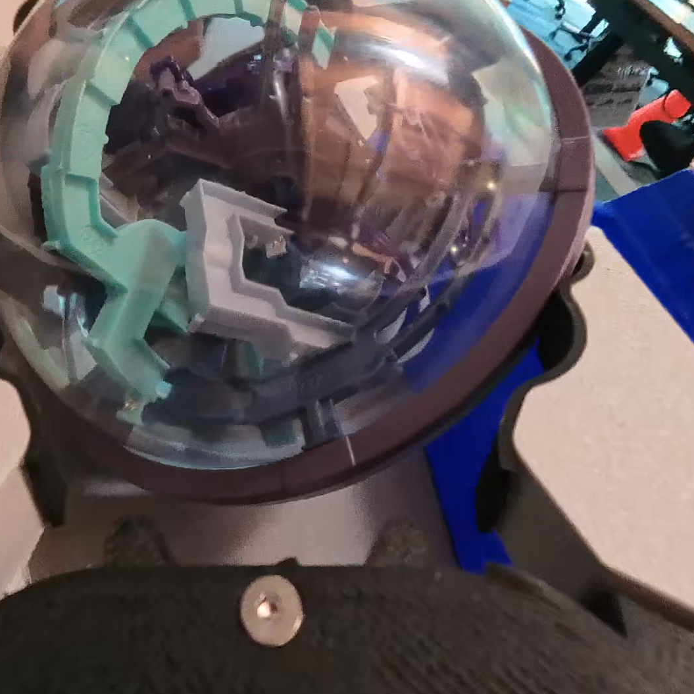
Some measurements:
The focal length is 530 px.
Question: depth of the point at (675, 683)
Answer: I'd say 0.061 metres.

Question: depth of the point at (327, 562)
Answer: I'd say 0.203 metres.

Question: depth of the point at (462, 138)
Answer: I'd say 0.102 metres.

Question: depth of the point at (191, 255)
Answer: I'd say 0.094 metres.

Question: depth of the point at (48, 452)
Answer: I'd say 0.071 metres.

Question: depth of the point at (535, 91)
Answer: I'd say 0.108 metres.

